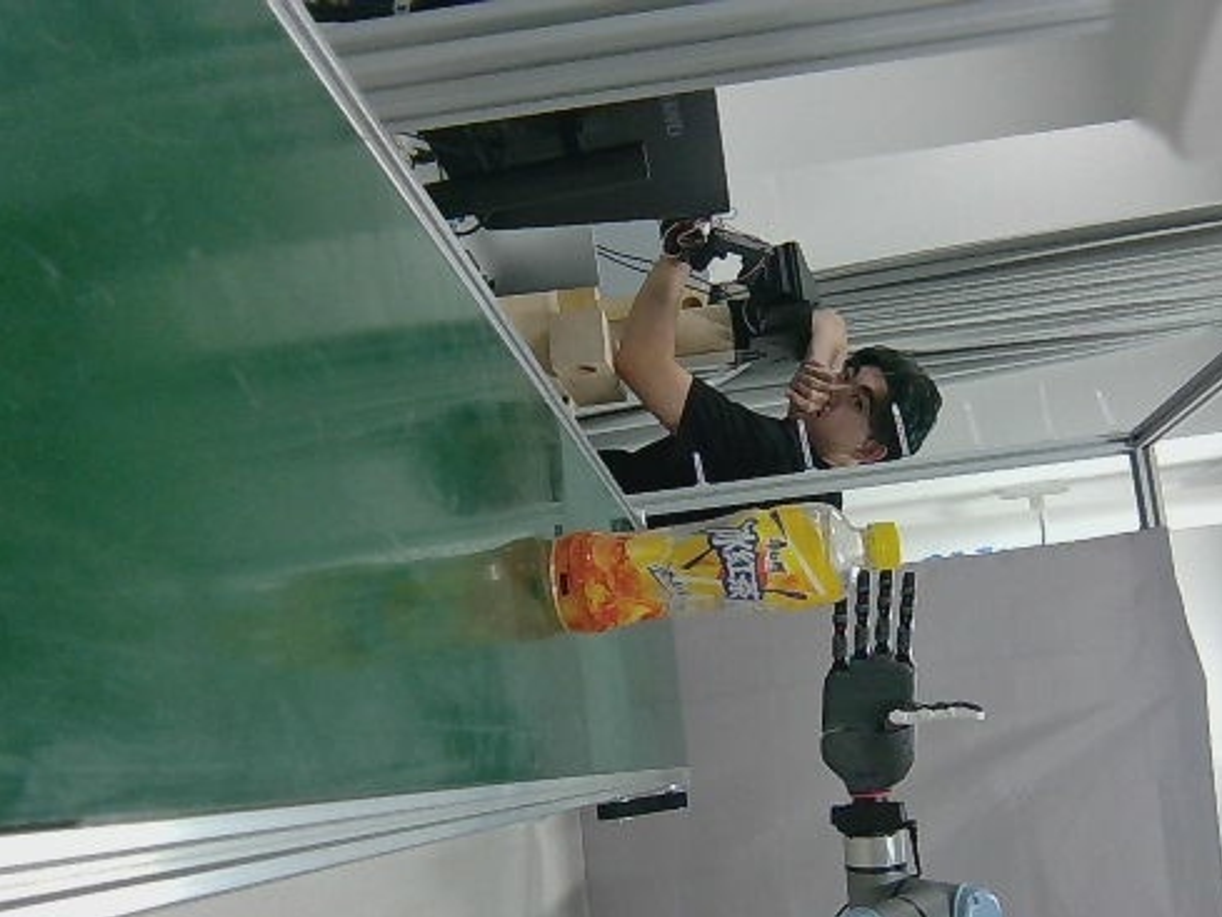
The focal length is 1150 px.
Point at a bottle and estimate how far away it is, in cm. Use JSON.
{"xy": [755, 560], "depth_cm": 74.5}
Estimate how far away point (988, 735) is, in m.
1.690
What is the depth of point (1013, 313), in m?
2.922
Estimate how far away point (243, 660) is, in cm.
28.6
